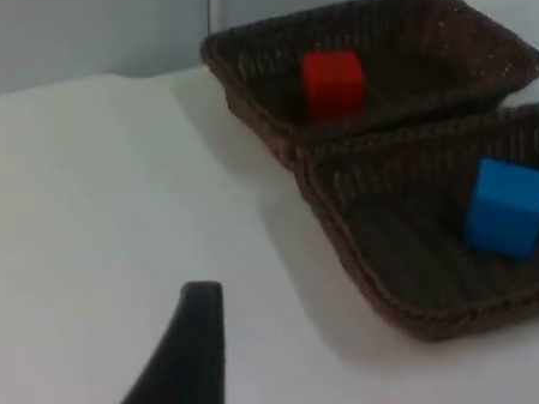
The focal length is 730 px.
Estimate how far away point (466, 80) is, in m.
0.752
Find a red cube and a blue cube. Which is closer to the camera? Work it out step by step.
Red cube: at (333, 83), depth ≈ 66.9 cm
Blue cube: at (508, 207), depth ≈ 54.3 cm
Depths: 54.3 < 66.9
Closer: blue cube
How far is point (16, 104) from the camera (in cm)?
77.5
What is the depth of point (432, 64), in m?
0.784
